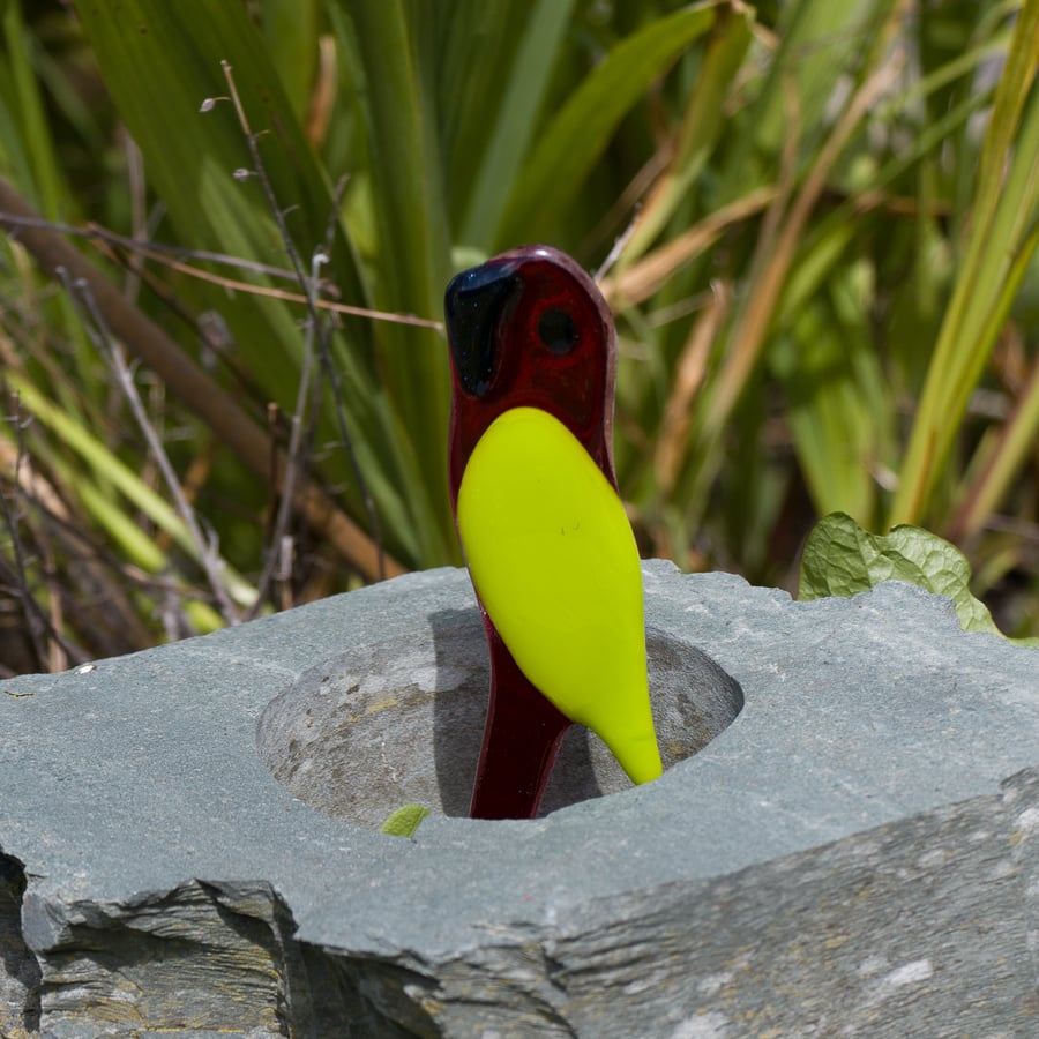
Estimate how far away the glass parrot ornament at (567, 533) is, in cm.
91.3
